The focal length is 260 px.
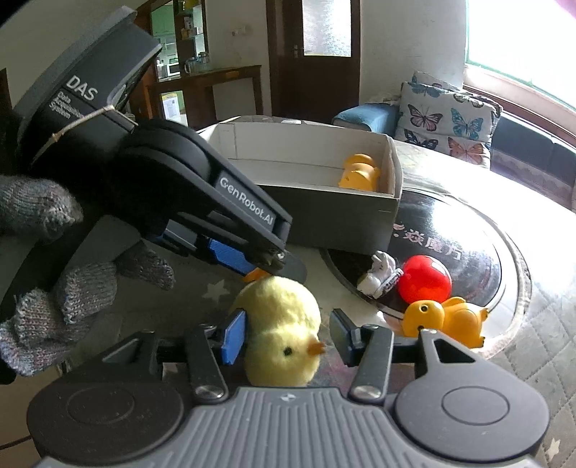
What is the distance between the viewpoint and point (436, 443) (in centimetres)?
3.6

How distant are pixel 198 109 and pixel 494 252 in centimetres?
300.8

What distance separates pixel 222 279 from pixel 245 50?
261.0 cm

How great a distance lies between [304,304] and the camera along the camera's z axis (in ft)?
0.434

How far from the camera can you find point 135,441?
0.117ft

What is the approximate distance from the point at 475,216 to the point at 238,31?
2674mm

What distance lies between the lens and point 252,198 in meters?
0.112

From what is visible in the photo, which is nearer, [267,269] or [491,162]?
[267,269]

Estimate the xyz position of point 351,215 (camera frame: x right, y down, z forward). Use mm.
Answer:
(58, -30, 233)

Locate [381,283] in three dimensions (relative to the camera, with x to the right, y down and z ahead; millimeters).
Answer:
(81, 29, 218)

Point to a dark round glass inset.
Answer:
[450, 245]

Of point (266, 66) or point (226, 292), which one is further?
point (266, 66)

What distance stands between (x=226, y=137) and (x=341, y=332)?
39.6 cm

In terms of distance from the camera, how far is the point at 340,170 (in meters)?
0.394

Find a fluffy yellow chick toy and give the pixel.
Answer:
(284, 331)

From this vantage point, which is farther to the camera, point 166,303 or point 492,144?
point 492,144

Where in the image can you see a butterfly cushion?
[446, 119]

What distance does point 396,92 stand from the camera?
5.205 feet

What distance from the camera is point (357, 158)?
12.67 inches

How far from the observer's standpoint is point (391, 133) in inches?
54.64
